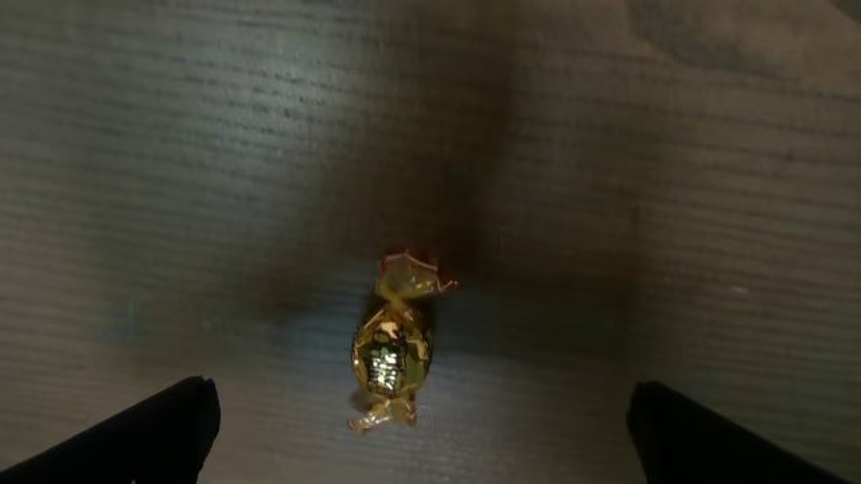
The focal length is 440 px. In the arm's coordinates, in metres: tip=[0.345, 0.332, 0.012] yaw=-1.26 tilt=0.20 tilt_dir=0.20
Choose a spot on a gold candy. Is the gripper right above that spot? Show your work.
Gold candy: at (390, 346)
Spot straight below the gripper: (429, 352)
Gap right in the image ≈ -0.010 m
Gap up in the image ≈ 0.002 m
Image right, in the arm's axes = (cos(yaw), sin(yaw)) = (cos(-1.26), sin(-1.26)) = (0.306, -0.952)
Image up, in the arm's axes = (-sin(yaw), cos(yaw)) = (0.952, 0.306)
Move = gap right × image right + gap up × image up = -0.010 × (0.306, -0.952) + 0.002 × (0.952, 0.306) = (-0.001, 0.010) m
Target = tip + move = (0.345, 0.332) + (-0.001, 0.010) = (0.344, 0.342) m
Length of the move = √((-0.001)² + 0.010²) = 0.010 m
Lined up (within 0.02 m)? 0.010 < 0.02, so yes
